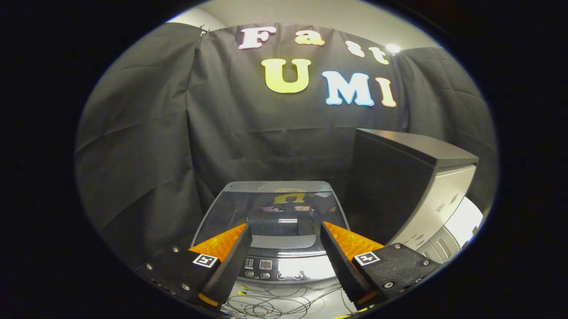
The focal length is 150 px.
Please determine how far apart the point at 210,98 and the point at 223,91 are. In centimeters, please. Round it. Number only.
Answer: 9
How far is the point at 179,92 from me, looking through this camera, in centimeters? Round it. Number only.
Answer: 57
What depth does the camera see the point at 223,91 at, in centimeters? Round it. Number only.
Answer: 69
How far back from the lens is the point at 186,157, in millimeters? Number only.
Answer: 716
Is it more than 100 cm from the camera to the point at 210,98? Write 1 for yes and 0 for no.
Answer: 0
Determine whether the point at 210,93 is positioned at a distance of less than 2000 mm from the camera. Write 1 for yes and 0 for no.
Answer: 1
